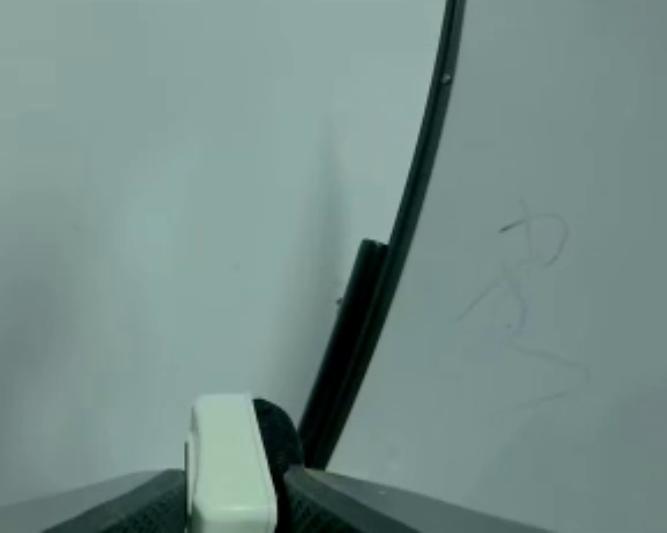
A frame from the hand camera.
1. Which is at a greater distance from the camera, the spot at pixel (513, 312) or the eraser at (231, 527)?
The spot at pixel (513, 312) is further away.
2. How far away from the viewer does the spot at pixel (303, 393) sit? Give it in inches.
The camera is 30.2 inches from the spot at pixel (303, 393).
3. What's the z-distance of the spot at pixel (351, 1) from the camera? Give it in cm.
Looks like 66.0 centimeters.
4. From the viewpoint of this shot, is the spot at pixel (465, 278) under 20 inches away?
Yes
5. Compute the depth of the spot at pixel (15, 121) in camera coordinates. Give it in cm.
That's 40.3 centimeters.
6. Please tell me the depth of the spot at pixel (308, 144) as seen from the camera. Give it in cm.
The camera is 66.6 centimeters from the spot at pixel (308, 144).
